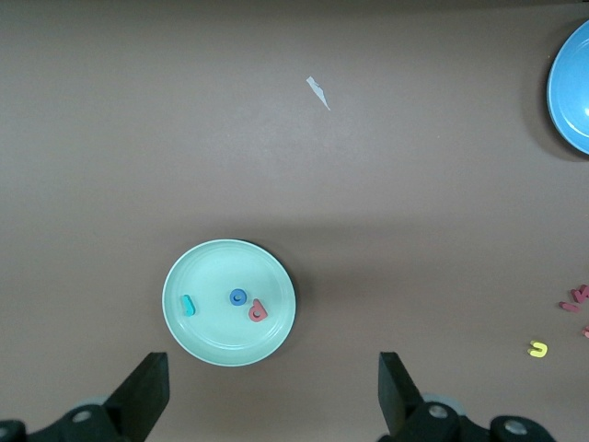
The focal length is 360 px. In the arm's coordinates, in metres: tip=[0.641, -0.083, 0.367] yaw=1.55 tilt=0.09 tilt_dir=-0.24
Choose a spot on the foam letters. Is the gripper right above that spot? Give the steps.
Foam letters: at (237, 297)
Spot straight below the gripper: (295, 222)
Offset right in the image ~ -0.091 m
Offset up in the image ~ -0.114 m
Image right, in the arm's axes = (cos(yaw), sin(yaw)) = (cos(1.55), sin(1.55)) = (0.021, 1.000)
Image up, in the arm's axes = (-sin(yaw), cos(yaw)) = (-1.000, 0.021)
Move = offset right * image right + offset up * image up = -0.091 * (0.021, 1.000) + (-0.114) * (-1.000, 0.021) = (0.112, -0.093) m
Target = tip + move = (0.641, -0.083) + (0.112, -0.093) = (0.753, -0.176) m
Distance to move = sqrt(0.112**2 + (-0.093)**2) = 0.146 m
Lined up (within 0.02 m)? 0.146 >= 0.02, so no
